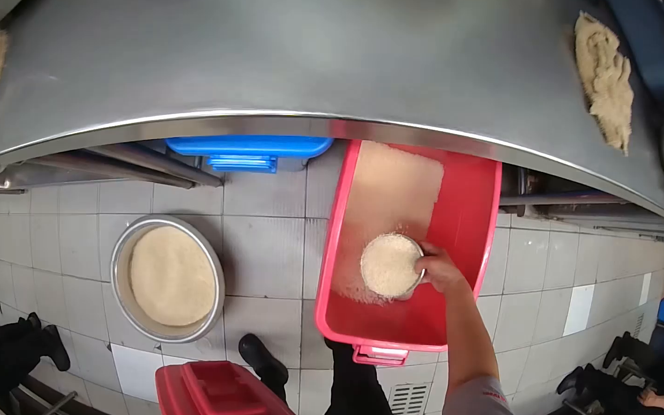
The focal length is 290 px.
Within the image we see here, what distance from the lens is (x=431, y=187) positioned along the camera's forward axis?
750 millimetres

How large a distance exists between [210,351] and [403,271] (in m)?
0.921

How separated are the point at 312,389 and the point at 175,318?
64.5cm

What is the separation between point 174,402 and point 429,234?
0.809 meters

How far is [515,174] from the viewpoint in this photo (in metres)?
0.928

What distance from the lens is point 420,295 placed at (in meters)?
0.789

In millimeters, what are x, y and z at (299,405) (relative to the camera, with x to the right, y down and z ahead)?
(-124, 845, 1000)

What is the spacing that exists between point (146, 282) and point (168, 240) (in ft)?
0.652

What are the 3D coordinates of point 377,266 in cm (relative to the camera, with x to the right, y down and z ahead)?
(8.7, 11.0, 52.9)

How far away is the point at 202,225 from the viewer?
0.999 meters

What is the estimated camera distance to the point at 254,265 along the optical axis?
3.347ft

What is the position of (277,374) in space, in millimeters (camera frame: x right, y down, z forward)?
(-201, 635, 936)

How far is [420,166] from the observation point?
0.741m

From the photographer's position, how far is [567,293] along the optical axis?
3.596 feet

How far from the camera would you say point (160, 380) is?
59.5 centimetres

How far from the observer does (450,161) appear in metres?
0.695
